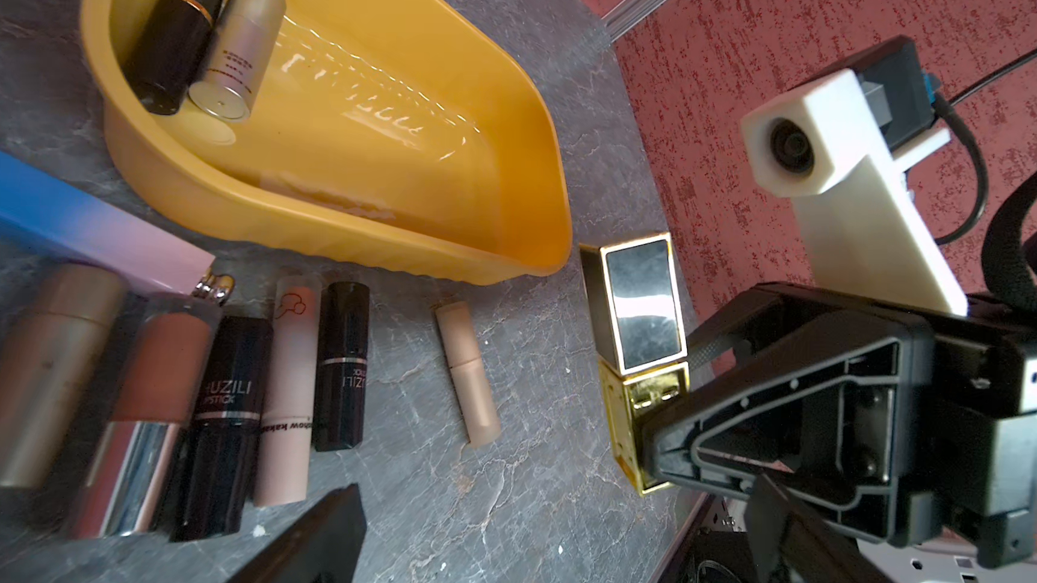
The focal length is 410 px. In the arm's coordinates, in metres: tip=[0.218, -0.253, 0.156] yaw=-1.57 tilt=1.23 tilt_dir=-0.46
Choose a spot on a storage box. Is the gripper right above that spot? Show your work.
Storage box: at (332, 216)
Spot straight below the gripper: (288, 518)
Offset right in the image ~ -0.040 m (measured in the arm's xy plane; from this camera angle, the point appears right of the landing spot)
Offset up in the image ~ 0.096 m
Image right, in the arm's axes = (cos(yaw), sin(yaw)) = (cos(-1.57), sin(-1.57)) = (0.001, -1.000)
Image up, in the arm's axes = (-sin(yaw), cos(yaw)) = (1.000, 0.001)
Move = offset right * image right + offset up * image up = -0.040 * (0.001, -1.000) + 0.096 * (1.000, 0.001) = (0.096, 0.040) m
Goal = tip + move = (0.218, -0.253) + (0.096, 0.040) = (0.314, -0.213) m
Distance to move = sqrt(0.096**2 + 0.040**2) = 0.104 m
Lined up (within 0.02 m)? 0.104 >= 0.02, so no
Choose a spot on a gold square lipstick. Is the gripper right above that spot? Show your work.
Gold square lipstick: at (645, 325)
Spot straight below the gripper: (288, 518)
Offset right in the image ~ 0.020 m
Offset up in the image ~ 0.045 m
Image right, in the arm's axes = (cos(yaw), sin(yaw)) = (cos(-1.57), sin(-1.57)) = (0.001, -1.000)
Image up, in the arm's axes = (-sin(yaw), cos(yaw)) = (1.000, 0.001)
Move = offset right * image right + offset up * image up = 0.020 * (0.001, -1.000) + 0.045 * (1.000, 0.001) = (0.045, -0.020) m
Goal = tip + move = (0.218, -0.253) + (0.045, -0.020) = (0.263, -0.273) m
Distance to move = sqrt(0.045**2 + (-0.020)**2) = 0.049 m
Lined up (within 0.02 m)? 0.049 >= 0.02, so no
